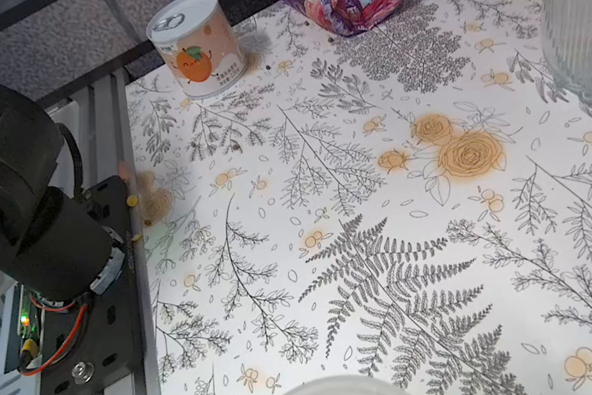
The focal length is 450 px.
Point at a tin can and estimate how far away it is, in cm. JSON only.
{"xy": [189, 32], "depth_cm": 41.1}
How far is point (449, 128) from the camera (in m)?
0.34
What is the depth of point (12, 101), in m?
0.27
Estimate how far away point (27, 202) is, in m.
0.26
